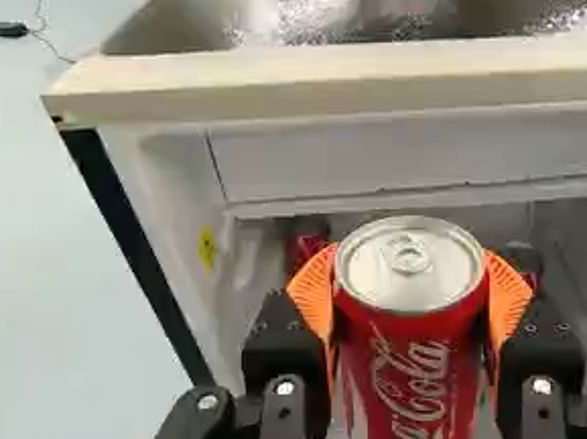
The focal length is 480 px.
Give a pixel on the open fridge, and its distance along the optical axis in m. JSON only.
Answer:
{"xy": [433, 80], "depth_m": 0.249}

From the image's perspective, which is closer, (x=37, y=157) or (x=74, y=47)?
(x=37, y=157)

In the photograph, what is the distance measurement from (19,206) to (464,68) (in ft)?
5.479

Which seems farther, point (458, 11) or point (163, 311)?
point (163, 311)

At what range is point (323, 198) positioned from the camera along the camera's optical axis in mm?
404

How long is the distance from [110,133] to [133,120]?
16 mm

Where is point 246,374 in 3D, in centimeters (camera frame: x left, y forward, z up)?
(1.2, 14.6, -4.4)

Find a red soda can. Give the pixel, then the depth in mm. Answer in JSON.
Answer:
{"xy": [413, 403], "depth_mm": 179}

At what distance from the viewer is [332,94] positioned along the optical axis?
0.855 ft

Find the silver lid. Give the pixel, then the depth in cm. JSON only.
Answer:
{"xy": [411, 267], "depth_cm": 16.8}

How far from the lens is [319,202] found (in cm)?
40.8

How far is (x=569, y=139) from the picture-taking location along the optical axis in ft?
1.113

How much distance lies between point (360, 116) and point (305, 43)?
2.67 inches

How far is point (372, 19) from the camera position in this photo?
0.323 metres

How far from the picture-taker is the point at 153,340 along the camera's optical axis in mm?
1179

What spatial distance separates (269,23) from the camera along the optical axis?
0.335 m

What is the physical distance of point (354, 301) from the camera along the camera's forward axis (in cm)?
16.5

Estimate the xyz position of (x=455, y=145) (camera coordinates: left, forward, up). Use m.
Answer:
(-0.122, 0.349, 0.056)

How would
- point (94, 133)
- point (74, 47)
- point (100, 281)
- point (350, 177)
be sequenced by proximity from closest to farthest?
point (94, 133)
point (350, 177)
point (100, 281)
point (74, 47)
